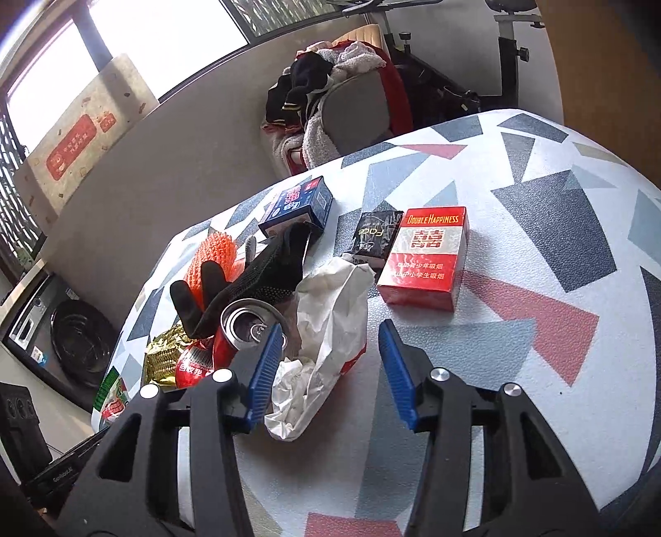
Input: Which one is closer to the lens, the point at (444,311) or the point at (354,90), in this image?
Output: The point at (444,311)
Input: Depth of the point at (254,165) from the viewer?
Output: 45.4 in
Input: How distant is the point at (444,311) from the point at (307,354)?
Output: 3.9 in
Input: what depth is the point at (331,340) at
Output: 4.6 in
Input: the point at (307,354) or the point at (418,249) nearer to camera
Output: The point at (307,354)
Input: What's the depth to the point at (315,458)?
Output: 5.1 in
